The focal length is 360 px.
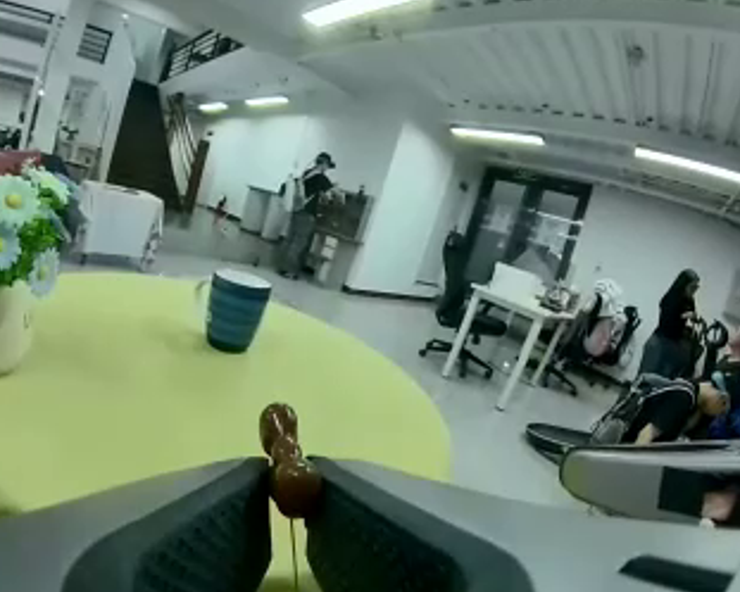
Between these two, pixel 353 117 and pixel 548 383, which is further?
pixel 353 117

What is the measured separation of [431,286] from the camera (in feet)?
20.766

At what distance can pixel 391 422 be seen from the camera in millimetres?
423

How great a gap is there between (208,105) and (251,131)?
0.906 metres

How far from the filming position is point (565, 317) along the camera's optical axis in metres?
3.196

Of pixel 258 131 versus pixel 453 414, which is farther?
pixel 258 131

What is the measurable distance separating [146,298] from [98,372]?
9.81 inches

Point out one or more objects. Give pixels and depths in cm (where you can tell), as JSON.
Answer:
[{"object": "thin spoon", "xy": [286, 462]}, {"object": "cup", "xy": [236, 312], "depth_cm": 42.6}]

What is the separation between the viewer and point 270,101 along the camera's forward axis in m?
5.197

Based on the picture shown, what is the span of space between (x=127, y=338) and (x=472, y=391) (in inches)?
121.52

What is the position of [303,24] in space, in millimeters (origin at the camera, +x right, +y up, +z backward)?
(-650, 3246, -3646)

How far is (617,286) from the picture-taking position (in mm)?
3754

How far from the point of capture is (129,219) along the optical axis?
103.08 inches

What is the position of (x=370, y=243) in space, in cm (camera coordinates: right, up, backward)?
(1.1, 74.2, -514.1)

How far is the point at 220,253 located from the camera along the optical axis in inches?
183.36

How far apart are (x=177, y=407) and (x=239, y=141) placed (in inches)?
235.73

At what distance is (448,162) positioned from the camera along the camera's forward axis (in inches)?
222.10

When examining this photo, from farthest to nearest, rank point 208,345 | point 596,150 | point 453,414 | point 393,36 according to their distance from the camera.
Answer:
point 596,150
point 393,36
point 453,414
point 208,345
